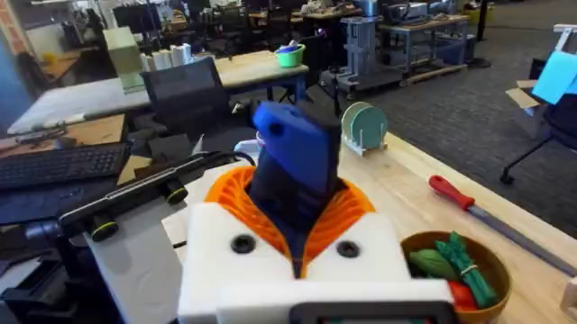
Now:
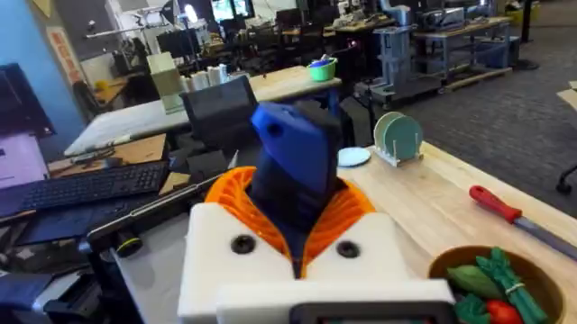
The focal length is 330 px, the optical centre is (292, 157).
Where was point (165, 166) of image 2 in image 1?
[126, 149]
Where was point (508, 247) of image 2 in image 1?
[463, 232]
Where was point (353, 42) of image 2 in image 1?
[320, 30]
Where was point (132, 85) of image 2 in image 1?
[85, 59]
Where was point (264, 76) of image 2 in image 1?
[230, 58]
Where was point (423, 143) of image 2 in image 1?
[387, 133]
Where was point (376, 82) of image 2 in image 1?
[342, 71]
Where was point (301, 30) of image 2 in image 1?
[268, 13]
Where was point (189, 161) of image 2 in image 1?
[151, 144]
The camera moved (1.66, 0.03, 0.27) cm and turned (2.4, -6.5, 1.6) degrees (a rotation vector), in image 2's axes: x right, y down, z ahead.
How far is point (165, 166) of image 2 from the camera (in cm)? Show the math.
In image 1: (126, 149)
Lens distortion: small
Corrected for the turn = (126, 149) rotated by (-2.4, 6.5, -1.6) degrees = (171, 167)
Shift in x = 171 - 165 = 6 px, too small to triangulate
Depth ≈ 105.9 cm
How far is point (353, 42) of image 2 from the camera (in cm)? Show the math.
In image 1: (320, 30)
Lens distortion: small
Corrected for the turn = (320, 30) rotated by (-2.4, 6.5, -1.6) degrees = (354, 43)
Shift in x = 354 - 353 = 1 px, too small to triangulate
Depth ≈ 479.4 cm
